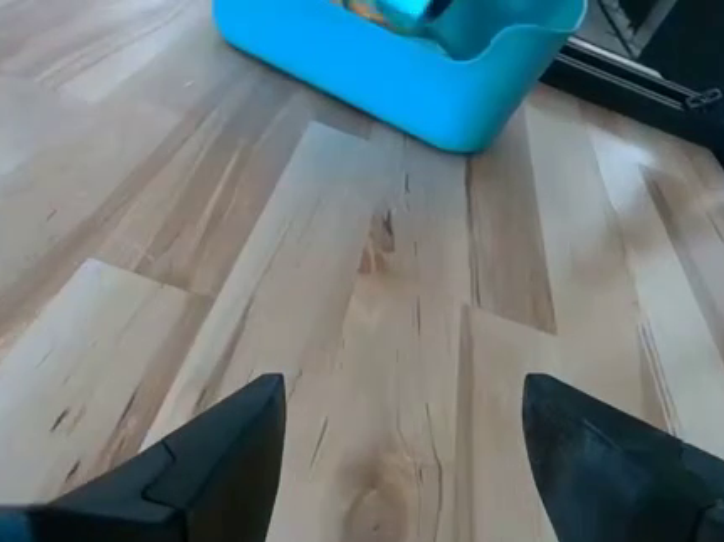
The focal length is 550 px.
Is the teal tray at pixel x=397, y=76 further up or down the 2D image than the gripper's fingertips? Up.
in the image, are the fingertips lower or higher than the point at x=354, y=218 Lower.
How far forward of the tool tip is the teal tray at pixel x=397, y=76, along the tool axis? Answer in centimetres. Approximately 20.5 cm.
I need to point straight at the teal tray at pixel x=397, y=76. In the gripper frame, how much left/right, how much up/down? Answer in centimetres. Right: 0.8 cm and up: 7.1 cm.
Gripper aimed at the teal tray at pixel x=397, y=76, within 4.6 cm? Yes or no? no
